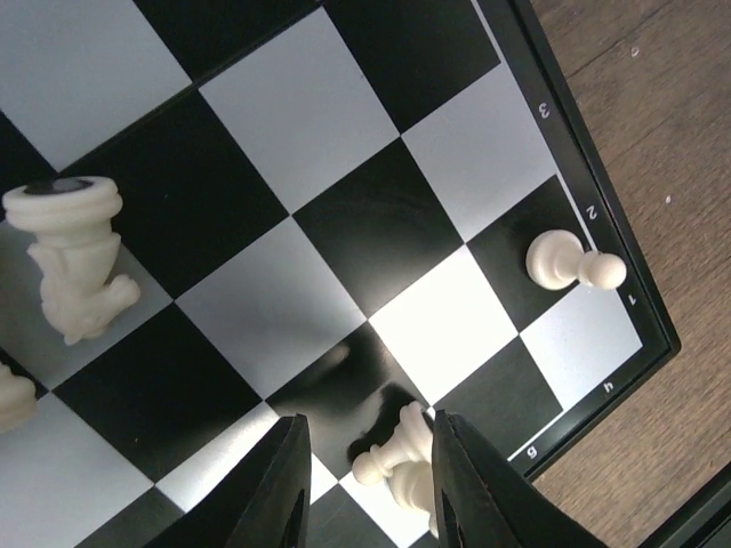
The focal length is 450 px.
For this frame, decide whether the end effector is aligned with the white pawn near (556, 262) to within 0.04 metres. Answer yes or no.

no

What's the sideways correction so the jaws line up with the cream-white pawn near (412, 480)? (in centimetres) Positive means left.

-1.0

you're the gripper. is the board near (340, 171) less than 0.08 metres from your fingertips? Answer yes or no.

yes

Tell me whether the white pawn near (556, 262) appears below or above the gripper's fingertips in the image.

above

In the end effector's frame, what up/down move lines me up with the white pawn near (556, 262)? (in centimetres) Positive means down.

-2.7

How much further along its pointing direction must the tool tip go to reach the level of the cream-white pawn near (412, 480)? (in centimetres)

1.0

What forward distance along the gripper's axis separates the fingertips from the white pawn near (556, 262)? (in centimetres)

3.3

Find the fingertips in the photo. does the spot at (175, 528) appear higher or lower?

lower

